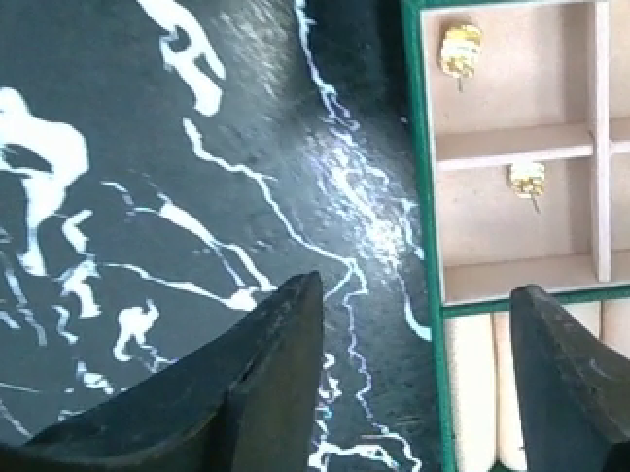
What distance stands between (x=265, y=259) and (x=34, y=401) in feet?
0.301

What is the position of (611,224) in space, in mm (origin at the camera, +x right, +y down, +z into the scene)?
(88, -3, 216)

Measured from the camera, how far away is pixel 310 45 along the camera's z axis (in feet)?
0.672

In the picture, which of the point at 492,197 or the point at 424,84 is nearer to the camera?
the point at 424,84

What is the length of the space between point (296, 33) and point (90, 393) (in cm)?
13.6

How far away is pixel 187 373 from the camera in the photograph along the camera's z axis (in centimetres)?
9.6

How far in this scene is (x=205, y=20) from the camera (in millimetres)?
204

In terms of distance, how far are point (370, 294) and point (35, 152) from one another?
0.342 feet

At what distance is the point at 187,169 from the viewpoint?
0.732 ft

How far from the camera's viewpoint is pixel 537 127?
0.205m

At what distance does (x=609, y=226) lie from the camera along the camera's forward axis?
21.7 centimetres

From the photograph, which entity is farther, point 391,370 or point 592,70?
point 391,370

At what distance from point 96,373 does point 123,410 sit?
0.595ft

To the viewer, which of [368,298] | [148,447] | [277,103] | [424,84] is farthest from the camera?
[368,298]

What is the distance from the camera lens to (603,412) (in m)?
0.079

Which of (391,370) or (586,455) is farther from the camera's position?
(391,370)

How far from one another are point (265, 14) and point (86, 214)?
7.9 cm

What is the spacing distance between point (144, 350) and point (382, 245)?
0.083m

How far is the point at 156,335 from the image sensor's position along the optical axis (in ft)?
0.815

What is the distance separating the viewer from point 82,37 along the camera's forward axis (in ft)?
0.683

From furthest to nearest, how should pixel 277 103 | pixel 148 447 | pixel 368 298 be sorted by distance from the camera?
pixel 368 298 > pixel 277 103 > pixel 148 447

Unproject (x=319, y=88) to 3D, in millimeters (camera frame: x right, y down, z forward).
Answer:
(2, -41, 210)

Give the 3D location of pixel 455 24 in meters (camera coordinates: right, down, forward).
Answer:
(0.037, -0.056, 0.195)
